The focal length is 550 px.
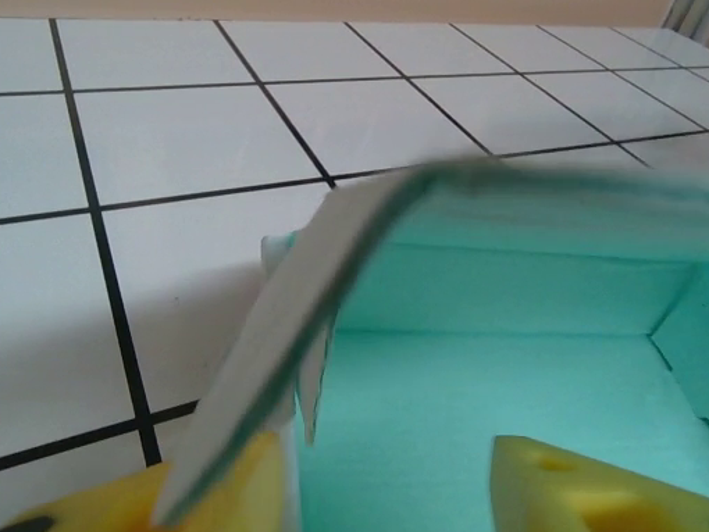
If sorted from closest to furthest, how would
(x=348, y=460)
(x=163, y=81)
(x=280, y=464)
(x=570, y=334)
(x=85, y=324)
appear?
1. (x=280, y=464)
2. (x=348, y=460)
3. (x=85, y=324)
4. (x=570, y=334)
5. (x=163, y=81)

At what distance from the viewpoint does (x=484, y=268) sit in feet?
0.568

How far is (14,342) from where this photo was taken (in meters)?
0.168

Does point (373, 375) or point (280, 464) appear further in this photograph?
point (373, 375)

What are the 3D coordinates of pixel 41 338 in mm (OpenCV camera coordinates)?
(-95, 22, 170)

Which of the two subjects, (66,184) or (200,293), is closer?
(200,293)

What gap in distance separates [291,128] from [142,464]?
0.190 m

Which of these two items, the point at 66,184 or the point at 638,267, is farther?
the point at 66,184

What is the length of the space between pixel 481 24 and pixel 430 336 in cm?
37.8

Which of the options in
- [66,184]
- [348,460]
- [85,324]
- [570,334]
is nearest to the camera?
[348,460]

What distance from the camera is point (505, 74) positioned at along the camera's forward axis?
399 mm

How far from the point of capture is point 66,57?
0.307 meters

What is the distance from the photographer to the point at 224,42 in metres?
0.357

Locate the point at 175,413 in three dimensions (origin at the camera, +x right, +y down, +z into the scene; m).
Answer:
(-0.051, 0.042, 0.158)

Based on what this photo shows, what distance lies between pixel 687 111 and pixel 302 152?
31.4 cm

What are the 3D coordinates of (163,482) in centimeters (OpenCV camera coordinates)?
(-2.6, 2.9, 7.5)

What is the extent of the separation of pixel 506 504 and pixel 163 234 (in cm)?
16.9

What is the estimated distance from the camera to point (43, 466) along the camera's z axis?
5.59 inches

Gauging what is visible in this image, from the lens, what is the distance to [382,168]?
0.896 ft

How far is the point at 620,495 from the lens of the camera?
2.76 inches

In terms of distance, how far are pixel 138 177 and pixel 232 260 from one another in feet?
0.215

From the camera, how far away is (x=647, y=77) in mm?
449
